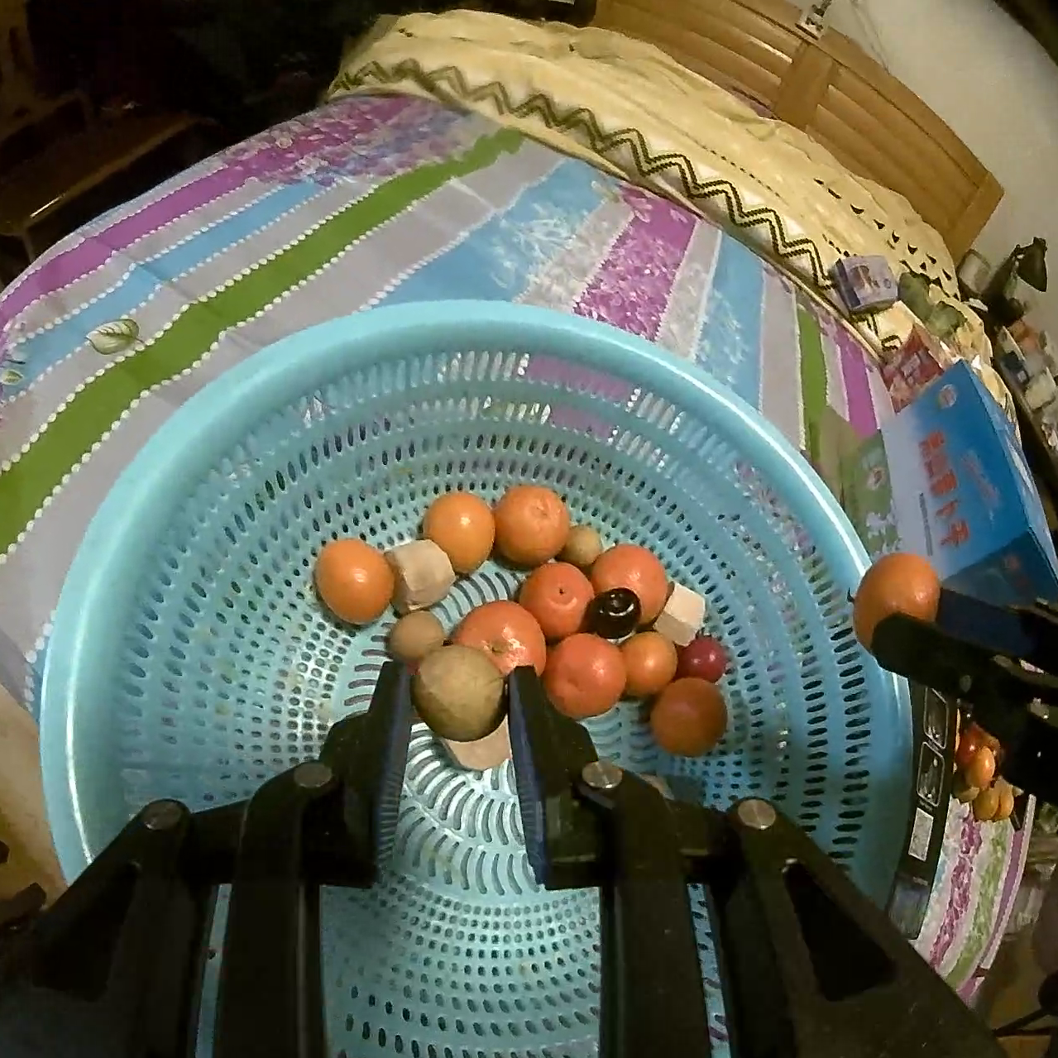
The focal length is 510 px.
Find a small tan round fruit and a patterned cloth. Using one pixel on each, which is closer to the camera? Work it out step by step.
Small tan round fruit: pixel (455, 685), depth ≈ 11.2 cm
Patterned cloth: pixel (363, 203), depth ≈ 37.9 cm
Compare the depths: 11.2 < 37.9
Closer: small tan round fruit
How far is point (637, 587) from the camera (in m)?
0.25
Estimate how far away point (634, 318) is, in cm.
39.7
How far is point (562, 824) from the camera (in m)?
0.07
